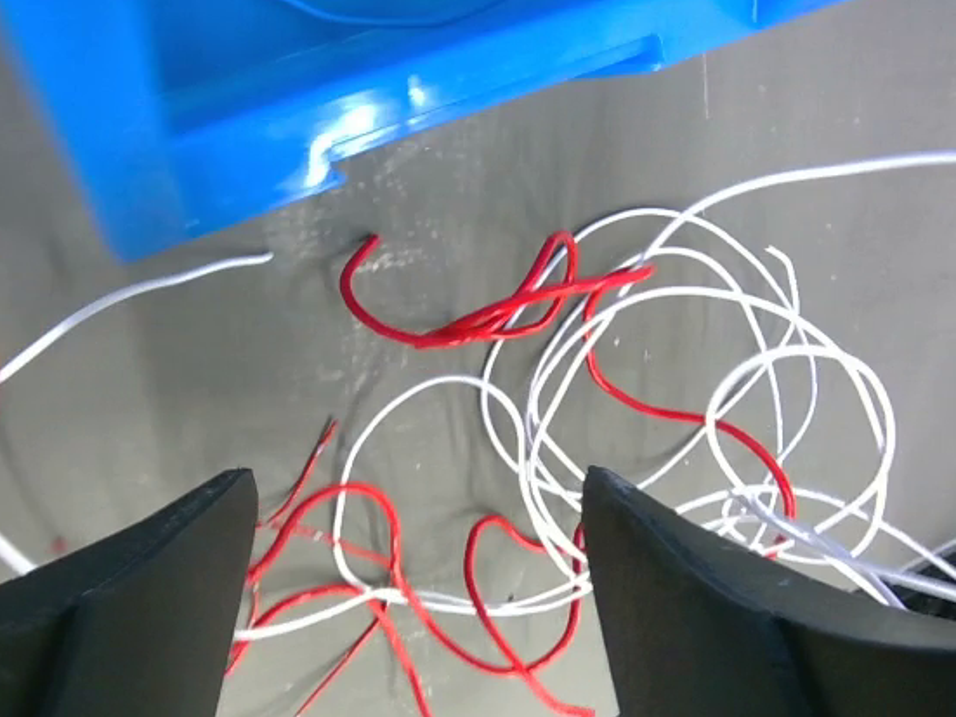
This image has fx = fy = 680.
The sideways correction needed to align the end effector with the blue bin at (210, 103) is 3.4 cm left.
Depth-wise, along the approach, the blue bin at (210, 103) lies in front of the fingers by 2.8 cm.
